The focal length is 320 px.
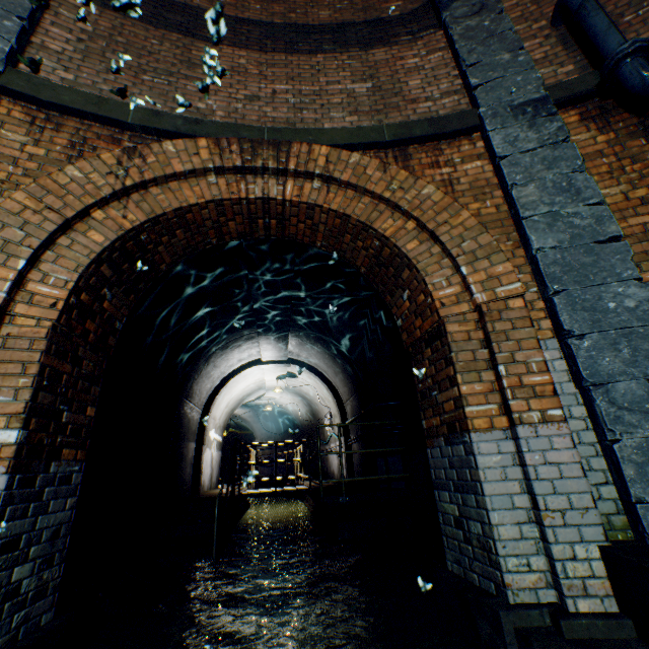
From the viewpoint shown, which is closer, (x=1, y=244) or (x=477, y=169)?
(x=1, y=244)

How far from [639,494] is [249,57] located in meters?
6.09

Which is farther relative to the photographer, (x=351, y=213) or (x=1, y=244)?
(x=351, y=213)

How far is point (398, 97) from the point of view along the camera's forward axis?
415 centimetres

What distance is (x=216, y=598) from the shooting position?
167 inches

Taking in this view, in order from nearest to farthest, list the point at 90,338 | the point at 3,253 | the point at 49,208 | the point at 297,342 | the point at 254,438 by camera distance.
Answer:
the point at 3,253
the point at 49,208
the point at 90,338
the point at 297,342
the point at 254,438

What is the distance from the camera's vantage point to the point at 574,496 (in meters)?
2.20

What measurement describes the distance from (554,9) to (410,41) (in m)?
1.70

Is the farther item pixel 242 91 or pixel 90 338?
pixel 242 91

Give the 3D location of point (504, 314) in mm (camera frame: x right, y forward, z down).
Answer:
(1529, 2756, -82)

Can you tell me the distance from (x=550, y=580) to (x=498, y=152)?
3.66 m

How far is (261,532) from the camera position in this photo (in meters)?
8.46

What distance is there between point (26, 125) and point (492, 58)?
4.98 m

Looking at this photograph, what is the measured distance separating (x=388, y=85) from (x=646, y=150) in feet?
9.56

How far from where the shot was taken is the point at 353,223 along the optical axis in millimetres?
3561

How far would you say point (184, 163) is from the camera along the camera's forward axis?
3295 mm

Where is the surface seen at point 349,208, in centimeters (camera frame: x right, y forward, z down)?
(27, 352, -126)

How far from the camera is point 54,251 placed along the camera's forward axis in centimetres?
269

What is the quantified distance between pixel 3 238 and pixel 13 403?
124 cm

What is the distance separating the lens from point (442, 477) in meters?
3.00

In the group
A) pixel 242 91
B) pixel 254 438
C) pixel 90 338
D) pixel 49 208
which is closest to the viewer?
pixel 49 208

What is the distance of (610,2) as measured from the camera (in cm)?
375

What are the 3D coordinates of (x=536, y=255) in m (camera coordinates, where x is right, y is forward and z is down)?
(1.85, 2.82, -0.60)
